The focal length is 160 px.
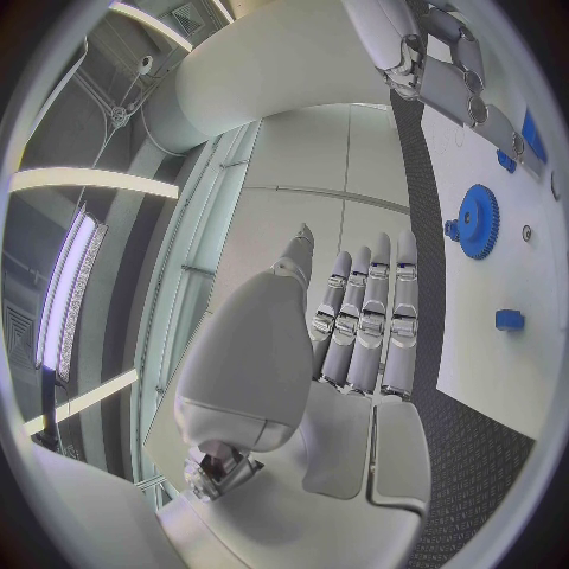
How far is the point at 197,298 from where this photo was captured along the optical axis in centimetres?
170.1

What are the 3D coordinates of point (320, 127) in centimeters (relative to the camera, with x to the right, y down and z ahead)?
(29.3, -112.9, 113.2)

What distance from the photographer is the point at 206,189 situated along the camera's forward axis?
188.3cm

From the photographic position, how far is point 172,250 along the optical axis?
1.54m

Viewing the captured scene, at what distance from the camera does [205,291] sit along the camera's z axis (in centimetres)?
168.0

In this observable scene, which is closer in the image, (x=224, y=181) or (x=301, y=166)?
(x=301, y=166)

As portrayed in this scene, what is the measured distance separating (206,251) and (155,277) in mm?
666

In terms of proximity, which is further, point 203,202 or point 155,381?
point 203,202

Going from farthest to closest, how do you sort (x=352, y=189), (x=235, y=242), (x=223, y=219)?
(x=223, y=219) > (x=235, y=242) > (x=352, y=189)

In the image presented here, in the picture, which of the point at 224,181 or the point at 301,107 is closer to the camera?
the point at 301,107

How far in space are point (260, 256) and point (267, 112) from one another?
111.2 cm

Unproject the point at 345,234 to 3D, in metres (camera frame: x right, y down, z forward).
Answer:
(0.364, -0.268, 0.945)

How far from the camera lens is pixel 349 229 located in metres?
0.94

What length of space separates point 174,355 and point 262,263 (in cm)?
153.8

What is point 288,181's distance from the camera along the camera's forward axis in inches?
44.61

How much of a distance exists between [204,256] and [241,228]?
2.952 ft

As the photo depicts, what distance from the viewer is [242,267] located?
1.14m

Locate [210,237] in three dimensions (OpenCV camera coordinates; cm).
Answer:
(-96.0, -50.0, 183.7)

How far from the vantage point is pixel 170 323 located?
1.58 m

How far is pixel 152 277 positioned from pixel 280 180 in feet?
4.69

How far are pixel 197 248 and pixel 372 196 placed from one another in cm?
197.2

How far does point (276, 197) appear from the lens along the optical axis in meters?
1.15

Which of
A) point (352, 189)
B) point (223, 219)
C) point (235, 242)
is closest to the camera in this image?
point (352, 189)
